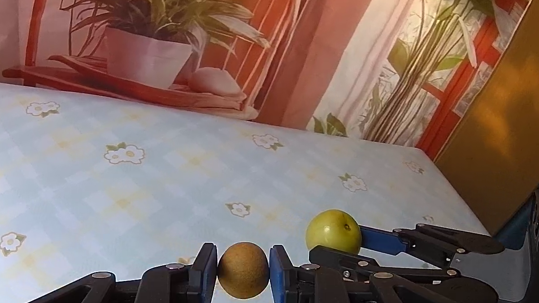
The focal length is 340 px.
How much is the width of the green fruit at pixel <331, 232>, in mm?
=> 46 mm
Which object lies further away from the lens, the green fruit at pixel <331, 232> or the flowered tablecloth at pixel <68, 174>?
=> the flowered tablecloth
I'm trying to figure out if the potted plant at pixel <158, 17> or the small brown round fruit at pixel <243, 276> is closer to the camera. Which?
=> the small brown round fruit
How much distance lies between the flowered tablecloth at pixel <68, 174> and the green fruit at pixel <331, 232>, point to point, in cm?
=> 25.4 cm
